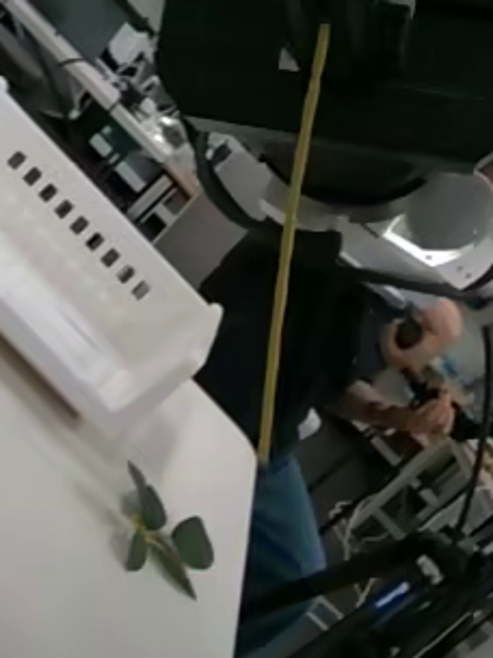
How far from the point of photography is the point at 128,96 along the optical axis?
120.12 inches

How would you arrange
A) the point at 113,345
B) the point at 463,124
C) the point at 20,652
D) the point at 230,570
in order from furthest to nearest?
the point at 113,345 > the point at 230,570 > the point at 20,652 > the point at 463,124

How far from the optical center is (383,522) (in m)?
4.211

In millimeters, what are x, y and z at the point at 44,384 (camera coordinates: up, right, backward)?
(-49, -180, -752)

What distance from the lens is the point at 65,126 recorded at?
170.71 inches

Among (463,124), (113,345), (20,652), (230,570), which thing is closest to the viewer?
(463,124)

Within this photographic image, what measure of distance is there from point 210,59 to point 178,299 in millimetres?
706

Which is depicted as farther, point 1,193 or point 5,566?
point 1,193

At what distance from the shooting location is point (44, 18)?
3.085m

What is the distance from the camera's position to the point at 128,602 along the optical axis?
1.977 feet

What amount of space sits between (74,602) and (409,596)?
840 millimetres

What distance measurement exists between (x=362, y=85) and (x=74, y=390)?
20.26 inches

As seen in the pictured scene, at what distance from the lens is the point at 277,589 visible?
158.3 cm

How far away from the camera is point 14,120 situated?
92.4cm

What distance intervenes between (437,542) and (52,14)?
2.523 metres

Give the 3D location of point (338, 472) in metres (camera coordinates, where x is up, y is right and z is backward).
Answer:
(-0.716, 0.457, -4.277)

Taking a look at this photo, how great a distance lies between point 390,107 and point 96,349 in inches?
26.86

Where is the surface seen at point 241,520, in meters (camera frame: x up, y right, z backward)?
(-0.202, -0.006, -0.903)

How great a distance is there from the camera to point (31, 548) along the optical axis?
55.2 centimetres

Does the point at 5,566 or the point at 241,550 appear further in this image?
the point at 241,550

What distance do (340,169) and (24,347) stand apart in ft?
1.559

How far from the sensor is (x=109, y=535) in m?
0.652

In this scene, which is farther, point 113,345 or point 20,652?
point 113,345
